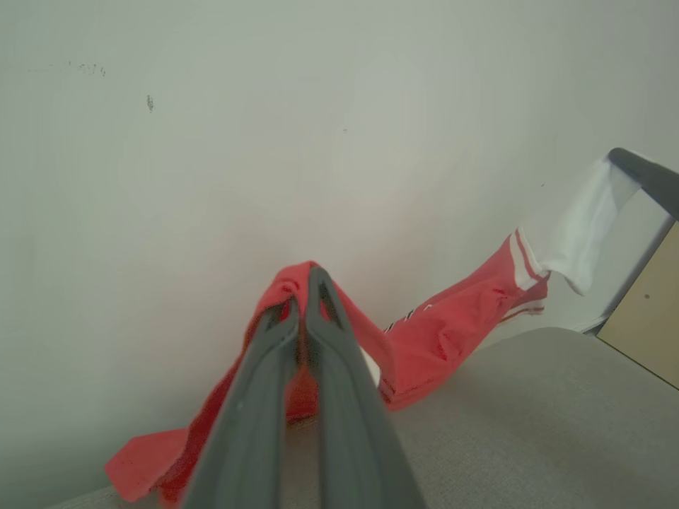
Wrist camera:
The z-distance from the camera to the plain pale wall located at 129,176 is 0.227 metres.
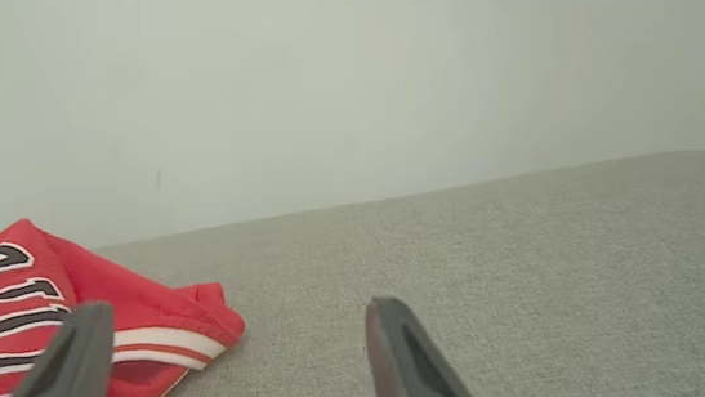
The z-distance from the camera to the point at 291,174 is 0.614 metres.
